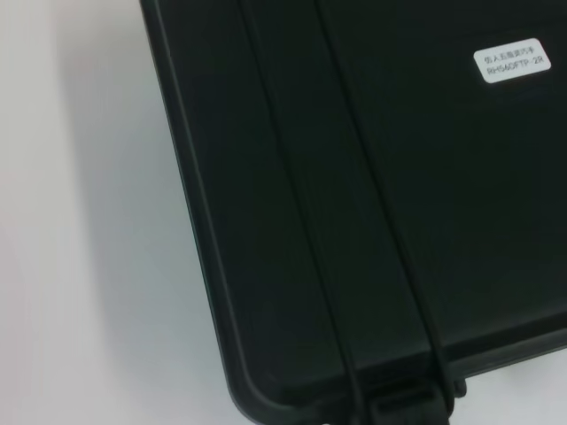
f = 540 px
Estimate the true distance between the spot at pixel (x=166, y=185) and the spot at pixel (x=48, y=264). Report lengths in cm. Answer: About 7.3 centimetres apart.
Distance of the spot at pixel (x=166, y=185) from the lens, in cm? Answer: I'd estimate 29.9 centimetres.
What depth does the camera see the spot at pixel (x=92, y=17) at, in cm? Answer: About 32.7 centimetres from the camera.
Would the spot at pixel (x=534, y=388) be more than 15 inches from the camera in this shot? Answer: Nope
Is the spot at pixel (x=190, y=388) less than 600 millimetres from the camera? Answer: Yep
